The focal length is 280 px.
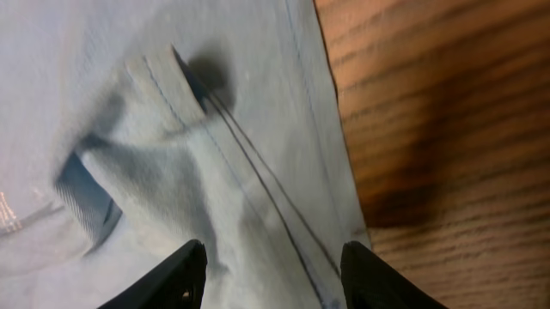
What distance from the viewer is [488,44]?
0.253ft

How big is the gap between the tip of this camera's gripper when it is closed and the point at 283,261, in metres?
0.03

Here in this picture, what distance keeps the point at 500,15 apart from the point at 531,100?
0.083 ft

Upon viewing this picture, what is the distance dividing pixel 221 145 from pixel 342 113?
0.165 ft

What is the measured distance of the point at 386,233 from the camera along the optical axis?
0.10m

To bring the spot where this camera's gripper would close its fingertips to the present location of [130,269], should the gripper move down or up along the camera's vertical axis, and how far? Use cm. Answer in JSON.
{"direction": "down", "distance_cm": 3.2}

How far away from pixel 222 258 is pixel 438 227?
93 millimetres

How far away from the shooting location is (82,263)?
17.2cm

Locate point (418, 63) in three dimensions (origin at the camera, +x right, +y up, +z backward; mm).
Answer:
(44, 28, -85)

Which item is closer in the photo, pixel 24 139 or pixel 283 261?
pixel 283 261

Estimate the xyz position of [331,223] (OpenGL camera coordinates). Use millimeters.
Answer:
(23, -28, -110)

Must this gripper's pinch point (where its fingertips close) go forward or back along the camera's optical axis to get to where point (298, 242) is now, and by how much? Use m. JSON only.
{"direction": "forward", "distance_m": 0.022}

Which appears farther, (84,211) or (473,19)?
(84,211)

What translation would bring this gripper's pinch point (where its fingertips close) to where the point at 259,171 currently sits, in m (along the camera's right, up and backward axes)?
(-0.005, 0.028, -0.018)

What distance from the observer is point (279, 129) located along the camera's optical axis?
0.11 metres

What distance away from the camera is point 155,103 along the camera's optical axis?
0.11 metres

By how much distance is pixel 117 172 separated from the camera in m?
0.13

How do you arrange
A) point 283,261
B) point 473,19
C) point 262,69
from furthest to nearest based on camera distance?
1. point 283,261
2. point 262,69
3. point 473,19

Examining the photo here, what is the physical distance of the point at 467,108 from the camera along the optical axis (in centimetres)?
8.3

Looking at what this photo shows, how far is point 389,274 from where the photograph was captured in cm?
6.7

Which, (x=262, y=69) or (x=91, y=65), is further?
(x=91, y=65)

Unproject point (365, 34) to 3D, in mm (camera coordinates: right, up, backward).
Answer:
(29, 38, -88)

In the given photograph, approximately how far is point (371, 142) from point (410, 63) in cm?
2.8

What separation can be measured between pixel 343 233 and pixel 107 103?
11.4 cm

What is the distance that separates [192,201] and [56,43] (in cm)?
10.1

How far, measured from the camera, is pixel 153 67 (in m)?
0.11

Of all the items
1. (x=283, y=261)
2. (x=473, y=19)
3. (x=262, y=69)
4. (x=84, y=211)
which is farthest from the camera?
(x=84, y=211)
